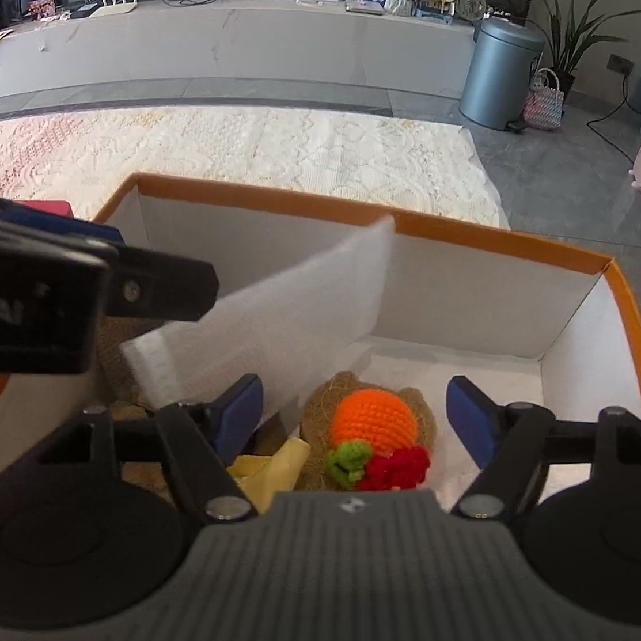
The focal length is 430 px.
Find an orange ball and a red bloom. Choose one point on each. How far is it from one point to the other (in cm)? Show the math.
Orange ball: at (374, 416), depth ≈ 18.4 cm
Red bloom: at (402, 470), depth ≈ 17.3 cm
Difference across the image ≈ 2.6 cm
Depth difference = 18.4 − 17.3 = 1.1 cm
Total distance = √(difference across the image² + depth difference²) = √(2.6² + 1.1²) = 2.8 cm
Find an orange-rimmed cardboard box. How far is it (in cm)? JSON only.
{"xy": [540, 319], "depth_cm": 26.2}
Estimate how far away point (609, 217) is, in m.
1.21
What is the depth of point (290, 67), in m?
1.50
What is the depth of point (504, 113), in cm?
144.4
